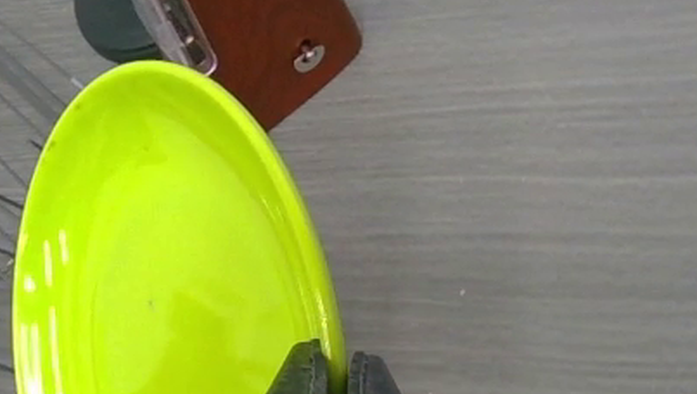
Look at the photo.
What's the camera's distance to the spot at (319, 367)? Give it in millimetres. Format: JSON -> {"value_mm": 126}
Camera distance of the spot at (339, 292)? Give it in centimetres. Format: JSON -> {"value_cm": 41.4}
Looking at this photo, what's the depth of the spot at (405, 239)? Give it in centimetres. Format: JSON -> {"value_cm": 41.7}
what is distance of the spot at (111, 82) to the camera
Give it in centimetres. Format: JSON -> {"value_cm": 19.0}
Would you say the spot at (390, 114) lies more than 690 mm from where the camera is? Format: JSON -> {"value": false}
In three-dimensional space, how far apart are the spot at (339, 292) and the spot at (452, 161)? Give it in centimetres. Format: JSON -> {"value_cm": 9.8}
